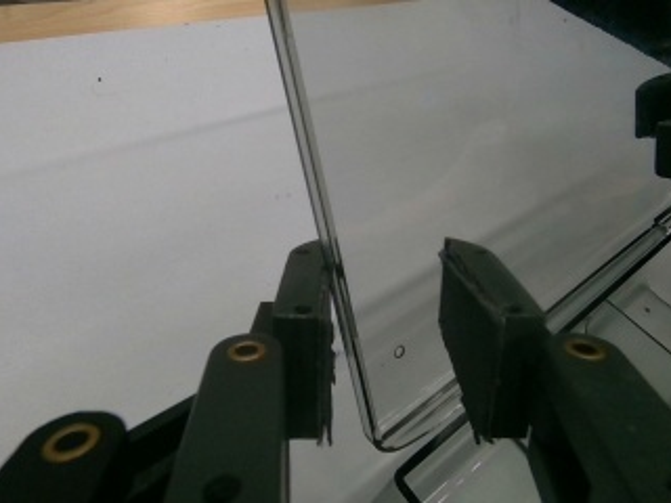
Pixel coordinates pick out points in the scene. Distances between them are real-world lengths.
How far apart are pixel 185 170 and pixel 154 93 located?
0.068 metres

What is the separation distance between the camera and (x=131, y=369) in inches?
5.85

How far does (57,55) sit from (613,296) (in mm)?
319

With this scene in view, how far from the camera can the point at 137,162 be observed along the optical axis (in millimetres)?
213

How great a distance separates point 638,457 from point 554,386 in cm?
1.4

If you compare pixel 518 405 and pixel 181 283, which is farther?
pixel 181 283

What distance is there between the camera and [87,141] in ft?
0.707

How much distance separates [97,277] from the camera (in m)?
0.169

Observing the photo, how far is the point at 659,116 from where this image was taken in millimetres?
188

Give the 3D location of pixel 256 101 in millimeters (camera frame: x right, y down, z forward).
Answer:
(-45, -86, 263)

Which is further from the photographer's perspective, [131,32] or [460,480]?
[131,32]

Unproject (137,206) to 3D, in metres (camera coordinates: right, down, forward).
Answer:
(-0.085, -0.019, 0.195)

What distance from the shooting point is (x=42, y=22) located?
0.314 metres

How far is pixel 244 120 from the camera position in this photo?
0.249m

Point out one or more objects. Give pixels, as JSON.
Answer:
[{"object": "raised clear lid", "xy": [481, 198]}]

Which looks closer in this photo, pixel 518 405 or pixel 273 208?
pixel 518 405

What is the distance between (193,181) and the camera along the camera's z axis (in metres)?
0.211

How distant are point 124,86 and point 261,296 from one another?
15.6 cm
